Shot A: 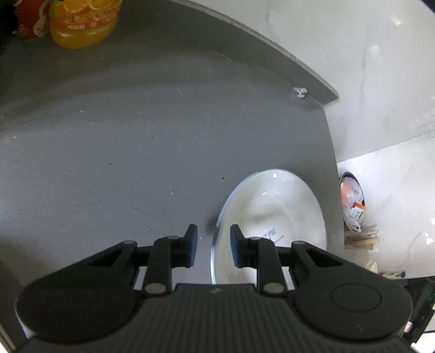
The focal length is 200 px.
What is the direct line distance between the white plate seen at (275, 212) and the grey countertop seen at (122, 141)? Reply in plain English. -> I'd say 16.9 centimeters.
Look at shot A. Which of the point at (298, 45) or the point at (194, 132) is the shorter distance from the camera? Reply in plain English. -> I'd say the point at (194, 132).
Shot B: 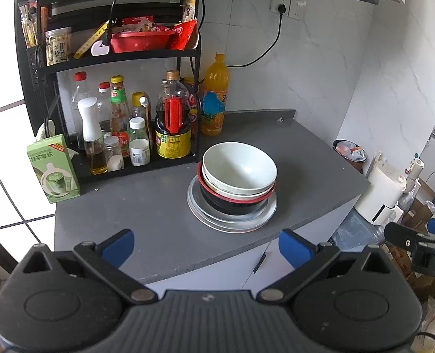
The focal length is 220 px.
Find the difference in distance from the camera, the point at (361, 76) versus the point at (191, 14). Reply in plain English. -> The gap is 62.9 centimeters.
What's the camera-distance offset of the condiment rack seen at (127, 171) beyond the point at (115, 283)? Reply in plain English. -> Roughly 49.4 centimeters farther from the camera.
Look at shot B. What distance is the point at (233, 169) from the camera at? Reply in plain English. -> The point at (233, 169) sits about 51.1 centimeters away.
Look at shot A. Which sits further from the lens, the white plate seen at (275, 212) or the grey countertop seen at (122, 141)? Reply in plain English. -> The white plate is deeper.
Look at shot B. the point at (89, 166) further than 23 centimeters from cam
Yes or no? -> Yes
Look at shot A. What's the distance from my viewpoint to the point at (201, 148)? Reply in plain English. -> Roughly 19.9 centimeters from the viewpoint.
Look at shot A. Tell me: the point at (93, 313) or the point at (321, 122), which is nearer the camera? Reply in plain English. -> That would be the point at (93, 313).
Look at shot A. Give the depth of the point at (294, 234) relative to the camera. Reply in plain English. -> 22.1 centimeters from the camera.
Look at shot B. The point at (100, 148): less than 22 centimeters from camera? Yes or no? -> No
